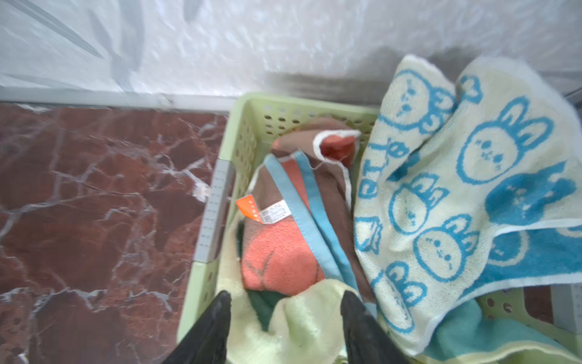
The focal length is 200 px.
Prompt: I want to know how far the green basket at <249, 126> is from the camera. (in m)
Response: 0.201

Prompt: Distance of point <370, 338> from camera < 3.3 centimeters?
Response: Nope

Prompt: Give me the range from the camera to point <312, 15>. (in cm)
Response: 19.1

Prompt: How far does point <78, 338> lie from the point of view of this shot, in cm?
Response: 22.3

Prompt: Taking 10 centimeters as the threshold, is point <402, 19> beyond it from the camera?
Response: Yep

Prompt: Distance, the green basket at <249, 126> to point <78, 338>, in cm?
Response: 28.3

